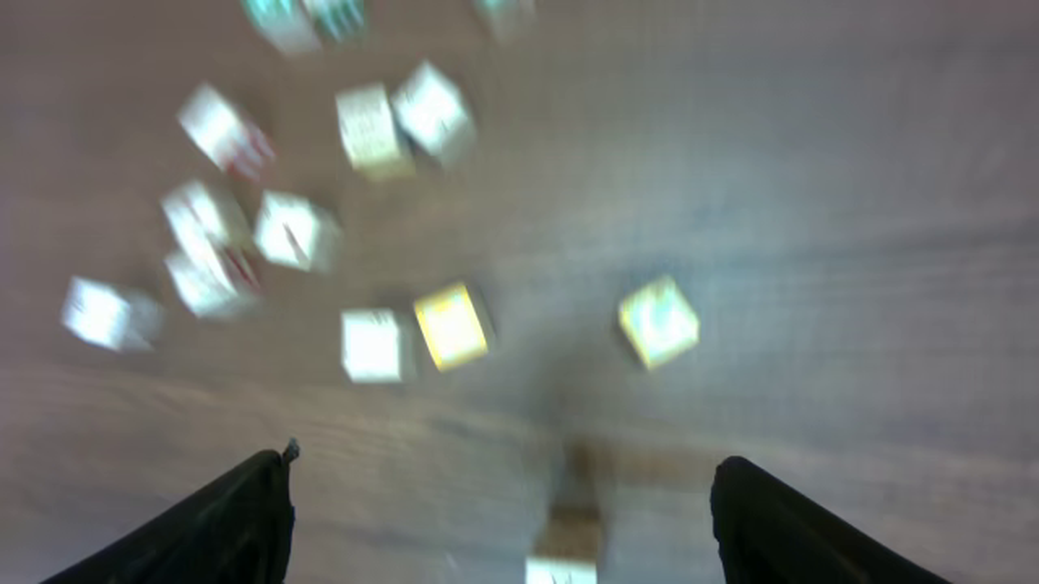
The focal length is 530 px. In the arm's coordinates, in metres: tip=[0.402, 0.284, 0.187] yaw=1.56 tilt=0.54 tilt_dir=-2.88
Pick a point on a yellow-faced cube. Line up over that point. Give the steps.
Yellow-faced cube: pixel (658, 317)
Spot straight below the gripper: (574, 385)
Error right in the image ≈ 0.043 m
Error up in the image ≈ 0.035 m
Image right, in the arm's axes = (cos(yaw), sin(yaw)) = (cos(1.56), sin(1.56)) = (0.011, 1.000)
Image up, in the arm's axes = (-sin(yaw), cos(yaw)) = (-1.000, 0.011)
Move = error right * image right + error up * image up = 0.043 * (0.011, 1.000) + 0.035 * (-1.000, 0.011) = (-0.035, 0.043) m
Target = tip + move = (0.402, 0.284) + (-0.035, 0.043) = (0.367, 0.327) m
Distance to move = sqrt((-0.035)^2 + 0.043^2) = 0.055 m
Lined up to begin with (within 0.02 m)? 0.055 >= 0.02, so no
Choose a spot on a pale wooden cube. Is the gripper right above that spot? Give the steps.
Pale wooden cube: pixel (109, 313)
Spot straight below the gripper: (574, 385)
Error right in the image ≈ -0.280 m
Error up in the image ≈ 0.039 m
Image right, in the arm's axes = (cos(yaw), sin(yaw)) = (cos(1.56), sin(1.56)) = (0.011, 1.000)
Image up, in the arm's axes = (-sin(yaw), cos(yaw)) = (-1.000, 0.011)
Move = error right * image right + error up * image up = -0.280 * (0.011, 1.000) + 0.039 * (-1.000, 0.011) = (-0.042, -0.280) m
Target = tip + move = (0.402, 0.284) + (-0.042, -0.280) = (0.360, 0.004) m
Distance to move = sqrt((-0.042)^2 + (-0.280)^2) = 0.283 m
Lined up (within 0.02 m)? 0.283 >= 0.02, so no
